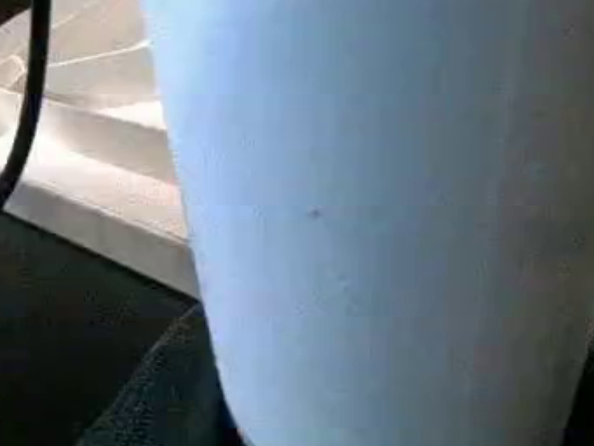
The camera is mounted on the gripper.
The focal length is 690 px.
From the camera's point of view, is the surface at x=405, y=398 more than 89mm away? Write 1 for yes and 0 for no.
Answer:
0
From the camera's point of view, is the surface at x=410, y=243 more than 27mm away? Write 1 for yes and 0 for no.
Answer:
1
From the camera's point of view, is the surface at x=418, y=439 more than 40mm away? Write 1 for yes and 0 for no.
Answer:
1
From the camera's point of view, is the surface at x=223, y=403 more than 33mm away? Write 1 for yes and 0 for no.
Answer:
1
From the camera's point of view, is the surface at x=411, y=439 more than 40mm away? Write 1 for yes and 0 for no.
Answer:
1
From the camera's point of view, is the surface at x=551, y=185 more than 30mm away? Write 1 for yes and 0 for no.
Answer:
1
